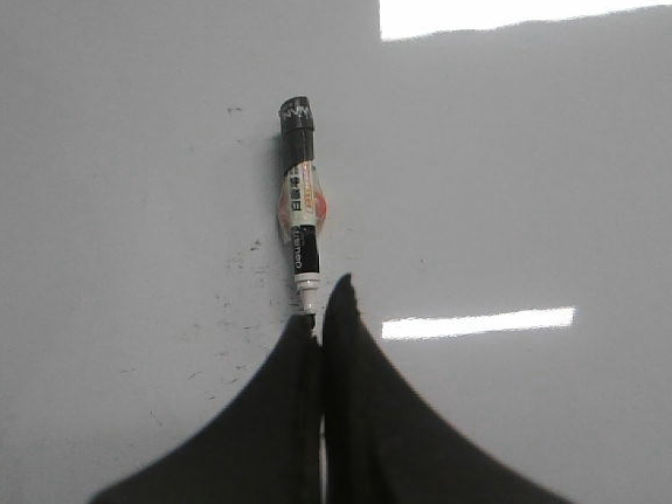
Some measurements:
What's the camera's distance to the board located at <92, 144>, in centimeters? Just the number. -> 36.2
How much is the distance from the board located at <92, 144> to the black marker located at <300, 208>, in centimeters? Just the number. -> 14.6
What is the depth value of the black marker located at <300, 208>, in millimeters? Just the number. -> 329
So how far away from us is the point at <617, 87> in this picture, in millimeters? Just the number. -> 363
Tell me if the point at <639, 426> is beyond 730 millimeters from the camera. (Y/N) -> N.
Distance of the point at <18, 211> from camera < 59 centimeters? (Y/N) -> Y.
